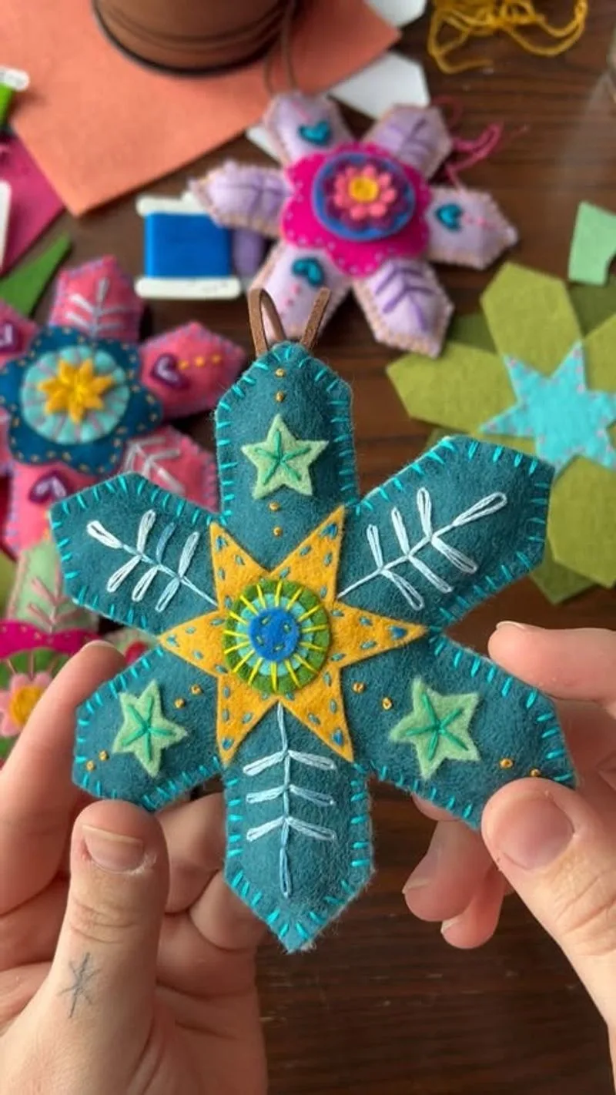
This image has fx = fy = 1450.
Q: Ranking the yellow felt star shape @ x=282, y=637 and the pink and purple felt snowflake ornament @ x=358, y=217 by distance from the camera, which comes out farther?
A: the pink and purple felt snowflake ornament
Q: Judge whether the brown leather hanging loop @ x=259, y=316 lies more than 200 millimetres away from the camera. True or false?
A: true
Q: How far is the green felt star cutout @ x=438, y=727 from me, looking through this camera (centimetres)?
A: about 31 centimetres
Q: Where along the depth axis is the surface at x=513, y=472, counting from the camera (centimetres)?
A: about 31 centimetres
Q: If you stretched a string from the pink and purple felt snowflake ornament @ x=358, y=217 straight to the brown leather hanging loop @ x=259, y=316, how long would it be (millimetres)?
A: about 165 millimetres
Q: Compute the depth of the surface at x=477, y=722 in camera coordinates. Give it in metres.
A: about 0.30 metres
